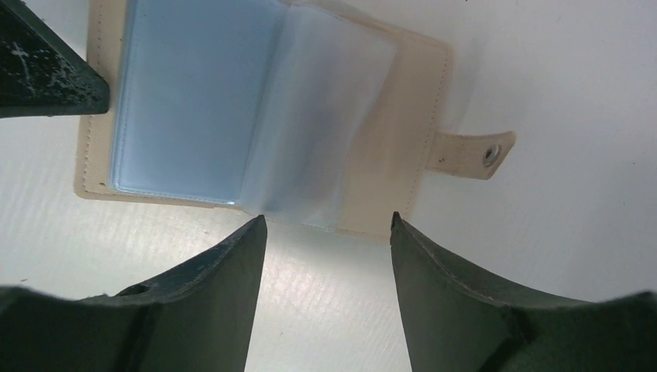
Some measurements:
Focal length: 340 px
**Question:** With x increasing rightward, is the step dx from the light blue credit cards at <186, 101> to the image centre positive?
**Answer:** Yes.

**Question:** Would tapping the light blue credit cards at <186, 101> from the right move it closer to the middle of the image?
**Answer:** No.

